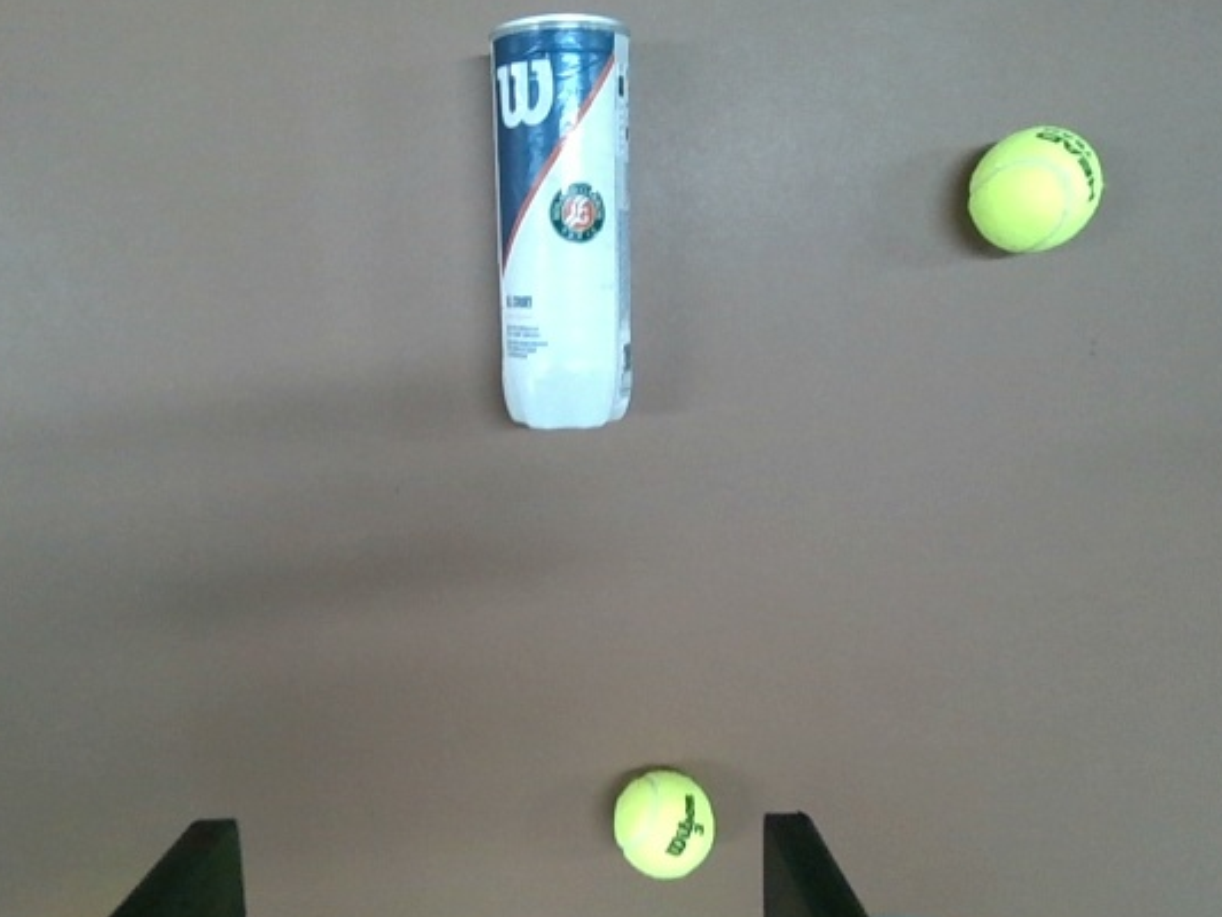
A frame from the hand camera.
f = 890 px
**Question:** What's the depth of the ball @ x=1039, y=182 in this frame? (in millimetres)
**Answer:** approximately 471 millimetres

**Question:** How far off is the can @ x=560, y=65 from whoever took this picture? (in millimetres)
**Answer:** approximately 441 millimetres

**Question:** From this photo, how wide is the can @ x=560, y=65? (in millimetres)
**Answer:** approximately 69 millimetres

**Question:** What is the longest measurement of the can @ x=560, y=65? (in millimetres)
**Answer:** approximately 208 millimetres

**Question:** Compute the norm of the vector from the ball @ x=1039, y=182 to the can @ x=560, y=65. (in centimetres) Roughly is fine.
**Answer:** approximately 26 centimetres

